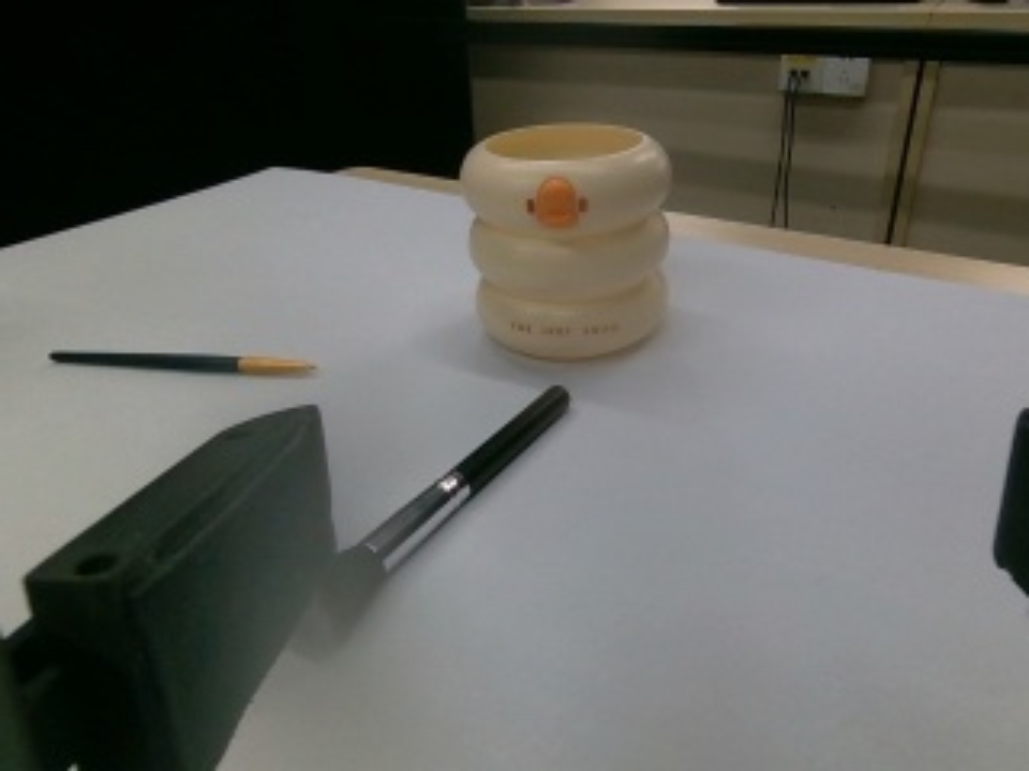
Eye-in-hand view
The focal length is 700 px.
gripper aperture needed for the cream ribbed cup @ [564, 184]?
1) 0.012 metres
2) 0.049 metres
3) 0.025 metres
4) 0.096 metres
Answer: 4) 0.096 metres
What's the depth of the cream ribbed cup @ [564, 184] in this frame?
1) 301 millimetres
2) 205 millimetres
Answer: 1) 301 millimetres
